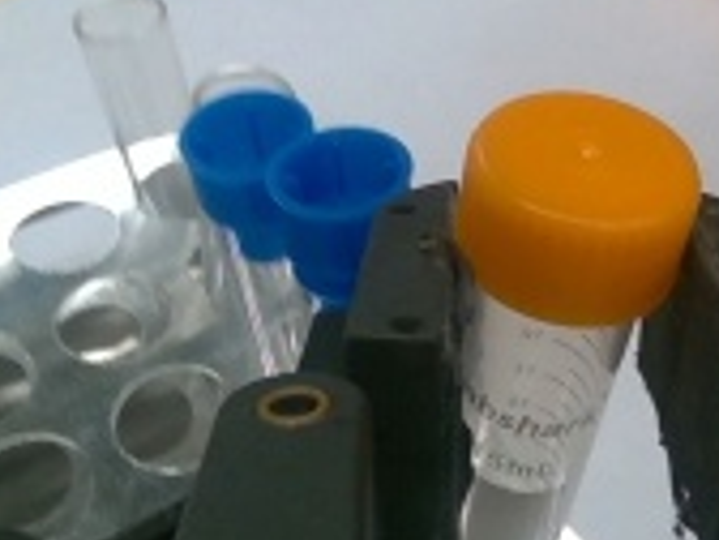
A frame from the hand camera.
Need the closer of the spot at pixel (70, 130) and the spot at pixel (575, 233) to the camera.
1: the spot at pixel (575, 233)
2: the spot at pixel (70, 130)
1: the spot at pixel (575, 233)

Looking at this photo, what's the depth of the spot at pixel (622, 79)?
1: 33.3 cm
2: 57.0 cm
1: 33.3 cm

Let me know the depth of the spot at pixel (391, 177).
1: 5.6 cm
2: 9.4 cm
2: 9.4 cm

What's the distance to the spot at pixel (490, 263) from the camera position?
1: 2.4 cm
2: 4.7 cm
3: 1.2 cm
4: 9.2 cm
4: 9.2 cm

